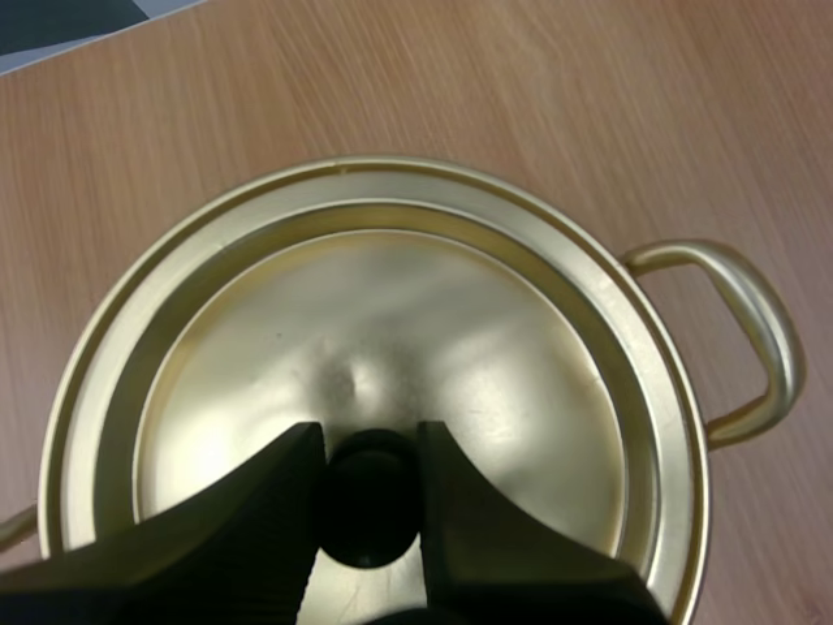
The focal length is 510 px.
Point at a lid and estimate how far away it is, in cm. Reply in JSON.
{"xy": [348, 293], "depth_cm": 15.1}
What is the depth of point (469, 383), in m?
0.149
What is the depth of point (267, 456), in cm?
10.3
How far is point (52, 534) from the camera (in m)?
0.136
